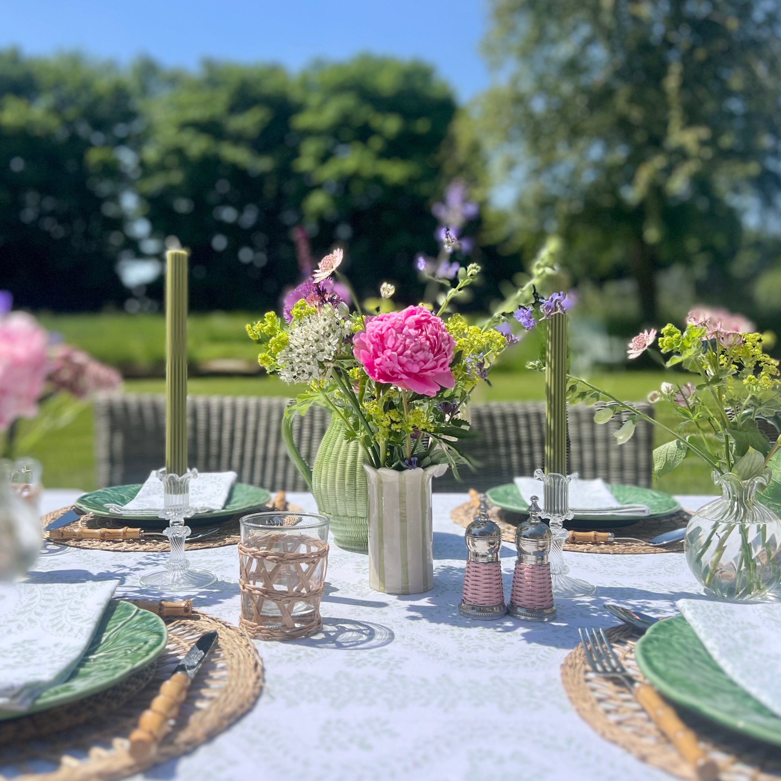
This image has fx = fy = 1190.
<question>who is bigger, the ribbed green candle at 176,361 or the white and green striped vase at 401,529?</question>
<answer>the ribbed green candle</answer>
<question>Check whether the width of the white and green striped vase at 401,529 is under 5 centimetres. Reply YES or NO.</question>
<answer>NO</answer>
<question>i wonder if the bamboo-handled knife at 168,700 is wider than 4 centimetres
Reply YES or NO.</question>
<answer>NO</answer>
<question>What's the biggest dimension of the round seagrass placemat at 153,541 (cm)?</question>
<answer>33 centimetres</answer>
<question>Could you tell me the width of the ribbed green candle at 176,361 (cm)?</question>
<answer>2 centimetres</answer>
